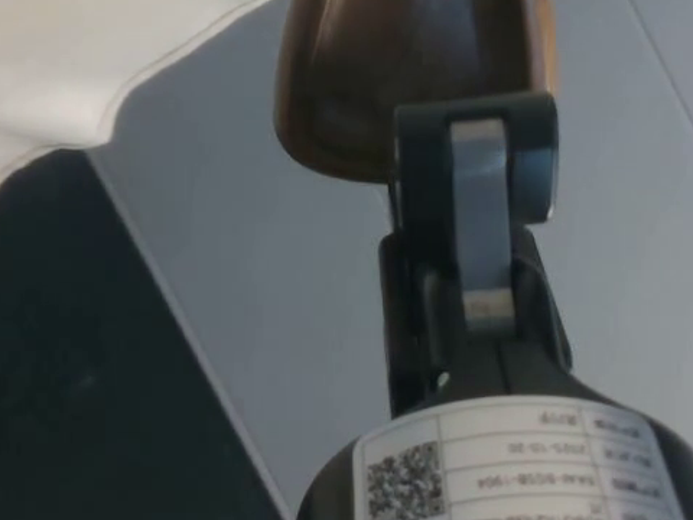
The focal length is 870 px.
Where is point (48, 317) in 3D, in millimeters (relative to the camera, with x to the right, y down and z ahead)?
(-447, 86, 1305)

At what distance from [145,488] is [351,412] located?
1.250 ft

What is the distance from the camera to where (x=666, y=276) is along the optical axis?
97.6 cm

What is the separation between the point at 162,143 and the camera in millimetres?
1317

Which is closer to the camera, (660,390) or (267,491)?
(660,390)

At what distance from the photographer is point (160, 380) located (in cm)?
137.5

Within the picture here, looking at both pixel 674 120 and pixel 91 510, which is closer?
pixel 674 120

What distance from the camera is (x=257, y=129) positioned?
1.237m

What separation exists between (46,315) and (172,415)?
9.91 inches

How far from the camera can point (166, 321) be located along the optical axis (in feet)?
4.418

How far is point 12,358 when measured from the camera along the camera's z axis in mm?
1283

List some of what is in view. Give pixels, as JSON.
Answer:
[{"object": "cup", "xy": [407, 35]}]

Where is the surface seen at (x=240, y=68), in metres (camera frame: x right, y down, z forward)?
(-0.148, -0.266, 1.222)

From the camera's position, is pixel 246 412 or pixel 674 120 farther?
pixel 246 412

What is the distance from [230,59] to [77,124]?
1.898 ft

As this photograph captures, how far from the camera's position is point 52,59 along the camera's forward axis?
19.93 inches

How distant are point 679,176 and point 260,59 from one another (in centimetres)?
56.5

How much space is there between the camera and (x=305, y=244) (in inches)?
49.08
